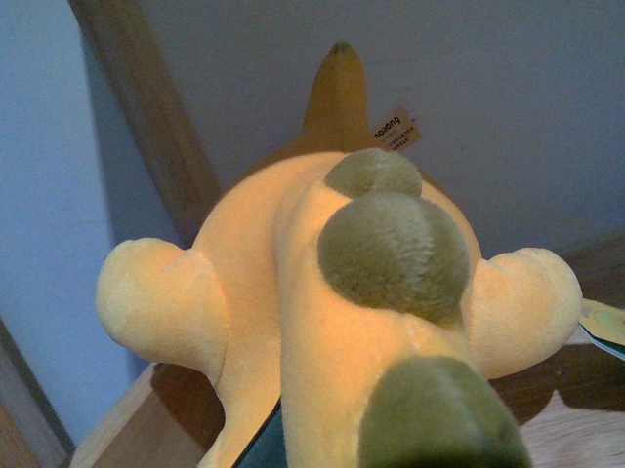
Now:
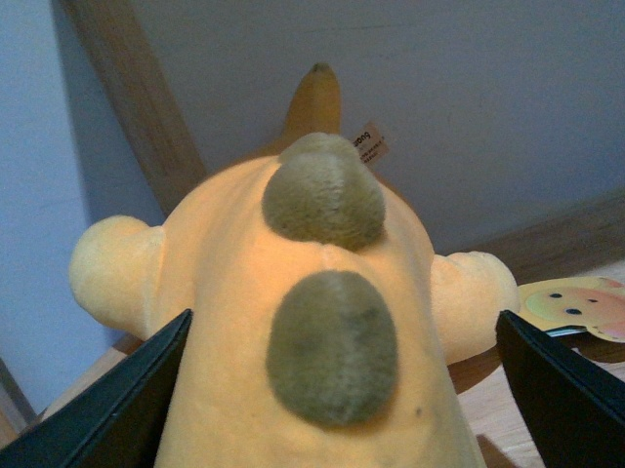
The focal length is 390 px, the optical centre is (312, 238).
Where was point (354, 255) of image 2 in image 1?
moved
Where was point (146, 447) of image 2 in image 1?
on the gripper
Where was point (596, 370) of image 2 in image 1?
on the gripper
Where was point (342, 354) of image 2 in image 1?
moved
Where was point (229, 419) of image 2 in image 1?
out of view
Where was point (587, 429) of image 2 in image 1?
on the gripper
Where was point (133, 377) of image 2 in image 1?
on the gripper
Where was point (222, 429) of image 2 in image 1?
out of view
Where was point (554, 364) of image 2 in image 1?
on the gripper
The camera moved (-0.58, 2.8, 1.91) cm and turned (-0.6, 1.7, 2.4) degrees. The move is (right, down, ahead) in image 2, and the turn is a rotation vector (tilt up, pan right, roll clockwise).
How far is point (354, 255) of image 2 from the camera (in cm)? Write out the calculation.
In image 1: it moved, so can't triangulate
Depth by eye ≈ 7.8 cm
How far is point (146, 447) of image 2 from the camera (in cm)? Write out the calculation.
In image 1: it moves with the camera, so can't triangulate
Depth by eye ≈ 7.3 cm
